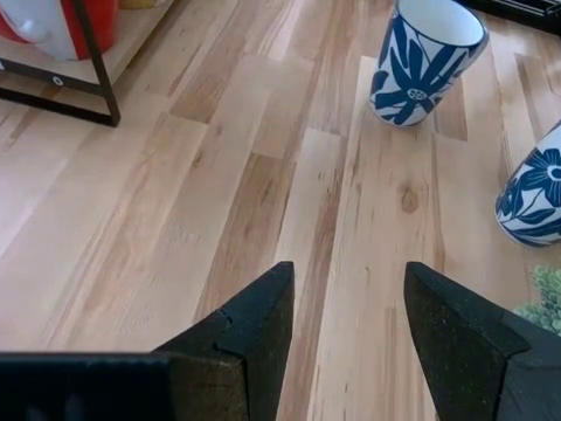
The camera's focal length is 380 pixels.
- axial distance tip to the black frame rail at (101, 88): 21 centimetres
- fingertips to the red mug at (39, 22): 29 centimetres
- wrist frame vert delta from the gripper axis to the black frame rail at (101, 88): up: 5 centimetres
- lateral move to align with the black frame rail at (101, 88): left: 18 centimetres
